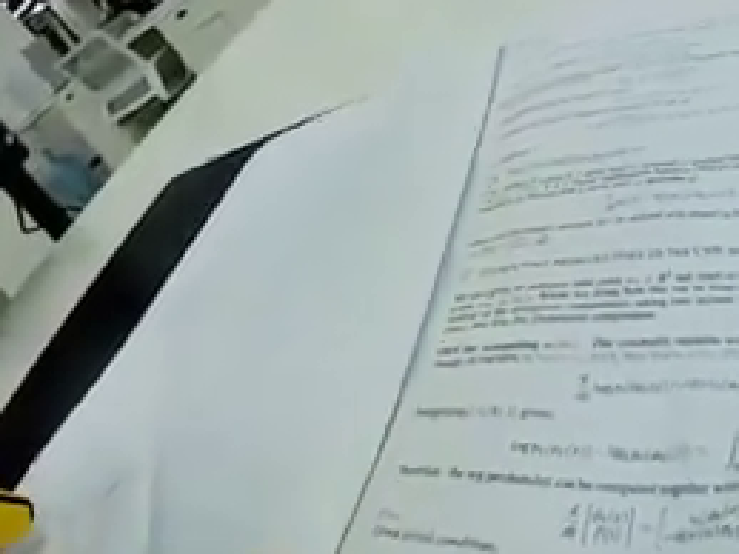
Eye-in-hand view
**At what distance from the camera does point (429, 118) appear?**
0.279 metres

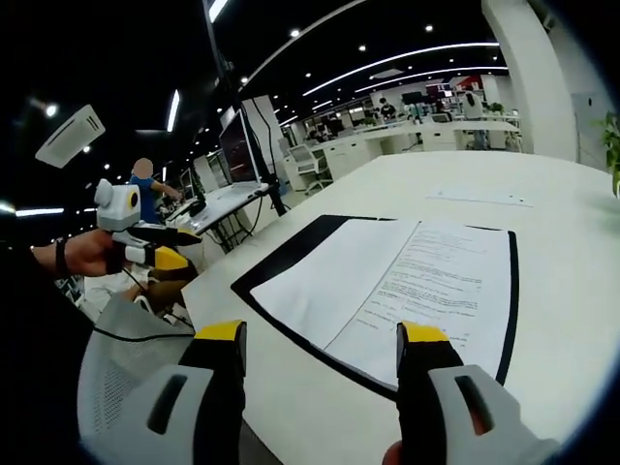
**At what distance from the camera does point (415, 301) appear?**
0.222 metres

